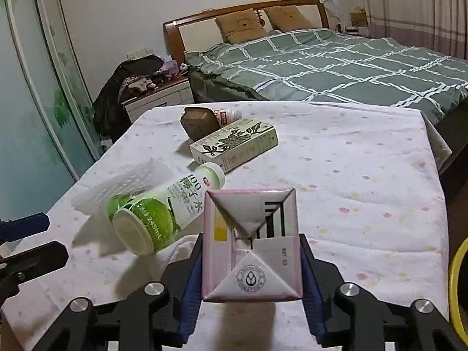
How broad is the pink carton located at (252, 257) (inches)? Format: JSON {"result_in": 1.5}
how far apart the green checked cover located at (320, 64) and the pink carton located at (252, 257)
Use inches. Format: JSON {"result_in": 63.2}
Between the green checked cover located at (320, 64) and the pink carton located at (252, 257), which is further from where the shot was taken? Format: JSON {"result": "green checked cover"}
